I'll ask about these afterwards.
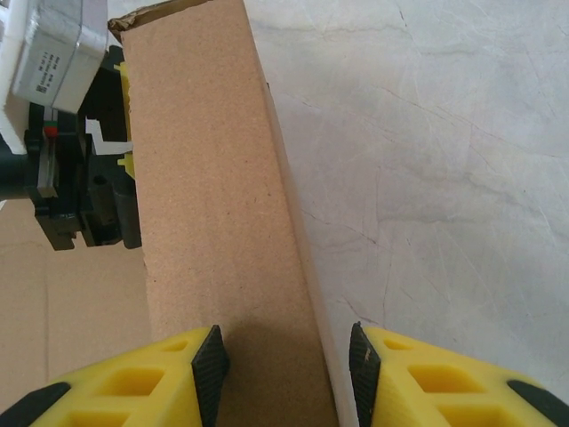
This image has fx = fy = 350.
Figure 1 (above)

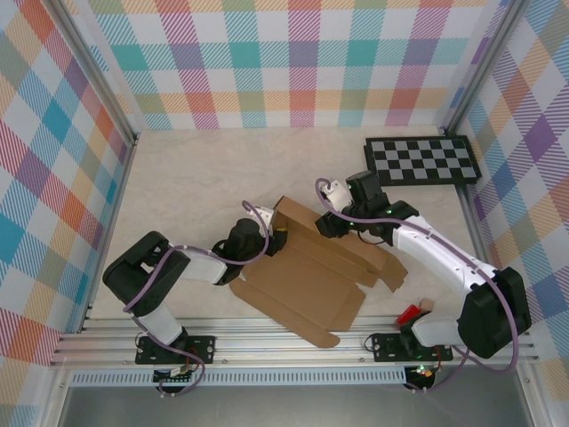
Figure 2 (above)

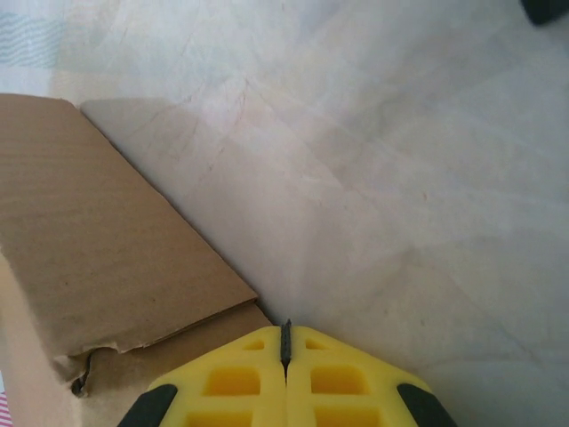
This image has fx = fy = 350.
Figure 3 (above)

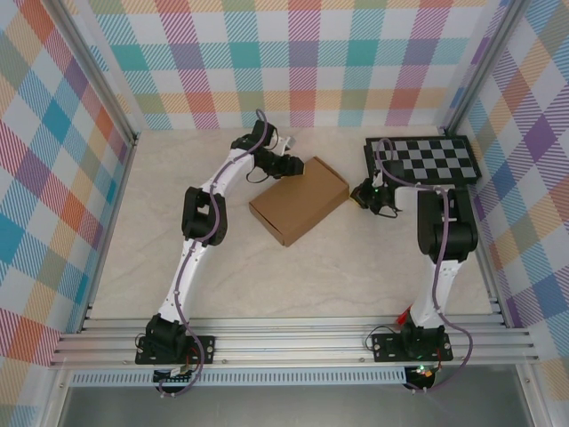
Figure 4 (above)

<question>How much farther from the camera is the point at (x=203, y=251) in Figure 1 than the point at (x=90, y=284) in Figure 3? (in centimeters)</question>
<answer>2.3 centimetres.</answer>
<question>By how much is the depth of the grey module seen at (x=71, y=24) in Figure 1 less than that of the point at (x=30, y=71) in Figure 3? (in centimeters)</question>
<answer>11.5 centimetres.</answer>
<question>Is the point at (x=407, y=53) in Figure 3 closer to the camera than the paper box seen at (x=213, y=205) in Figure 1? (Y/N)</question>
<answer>Y.</answer>
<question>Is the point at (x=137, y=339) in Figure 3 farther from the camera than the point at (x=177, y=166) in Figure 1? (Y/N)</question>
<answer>N.</answer>
